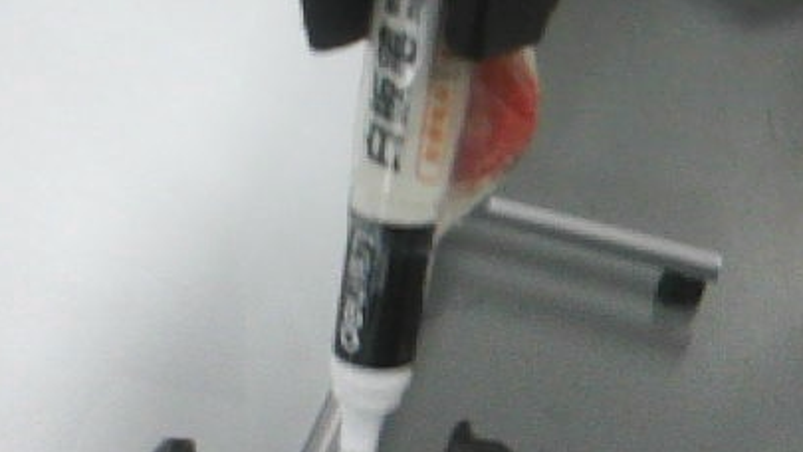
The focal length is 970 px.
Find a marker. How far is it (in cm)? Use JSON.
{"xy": [417, 82], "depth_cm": 12.6}
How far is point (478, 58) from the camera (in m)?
0.121
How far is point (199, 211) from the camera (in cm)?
39.4
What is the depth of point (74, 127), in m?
0.355
